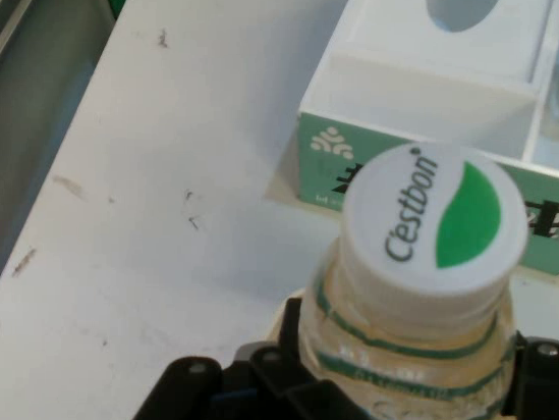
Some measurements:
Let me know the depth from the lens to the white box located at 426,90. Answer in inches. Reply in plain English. That's 12.2 in.
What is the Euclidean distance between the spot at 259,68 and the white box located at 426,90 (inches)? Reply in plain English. Approximately 5.7 in.
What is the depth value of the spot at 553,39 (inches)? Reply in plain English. Maybe 12.1 in.
